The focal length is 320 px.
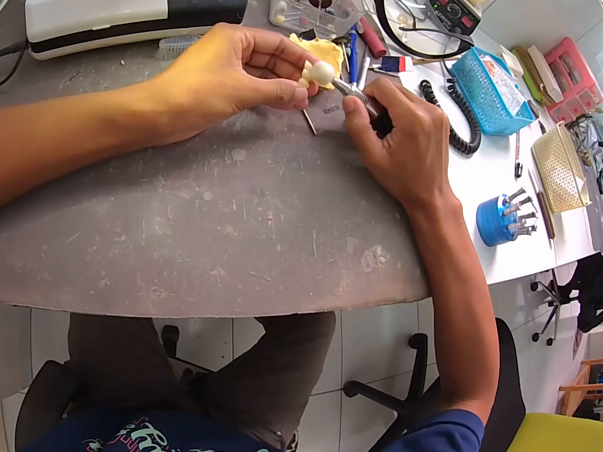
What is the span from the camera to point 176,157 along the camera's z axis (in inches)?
8.74

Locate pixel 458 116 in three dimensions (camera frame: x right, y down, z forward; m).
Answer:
(0.240, -0.154, 0.415)

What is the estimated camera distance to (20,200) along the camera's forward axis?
161mm

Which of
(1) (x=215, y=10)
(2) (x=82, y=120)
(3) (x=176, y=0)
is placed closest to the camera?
(2) (x=82, y=120)

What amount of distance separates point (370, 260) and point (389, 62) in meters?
0.244

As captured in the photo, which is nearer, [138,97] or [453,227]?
[138,97]

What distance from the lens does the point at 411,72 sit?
38.9 centimetres

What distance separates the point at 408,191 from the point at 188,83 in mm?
197

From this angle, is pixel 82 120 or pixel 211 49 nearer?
pixel 82 120

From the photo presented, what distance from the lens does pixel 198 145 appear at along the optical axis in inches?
9.13

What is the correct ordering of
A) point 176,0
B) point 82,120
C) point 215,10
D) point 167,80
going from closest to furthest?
point 82,120
point 167,80
point 176,0
point 215,10

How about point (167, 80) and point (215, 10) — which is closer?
point (167, 80)

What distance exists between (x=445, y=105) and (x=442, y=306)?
28.5cm

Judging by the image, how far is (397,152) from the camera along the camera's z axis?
250mm

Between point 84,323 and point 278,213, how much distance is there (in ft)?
1.303

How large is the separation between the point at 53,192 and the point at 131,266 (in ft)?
0.265

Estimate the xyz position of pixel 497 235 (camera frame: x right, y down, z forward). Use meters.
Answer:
(0.247, 0.014, 0.345)

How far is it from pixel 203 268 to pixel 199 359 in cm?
80.2

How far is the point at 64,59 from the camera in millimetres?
193

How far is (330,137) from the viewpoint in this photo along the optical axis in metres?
0.288

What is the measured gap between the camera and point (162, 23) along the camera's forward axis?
207 mm

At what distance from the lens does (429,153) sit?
249 mm

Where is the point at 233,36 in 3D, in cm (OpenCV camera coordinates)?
(-4.2, -13.2, 19.3)
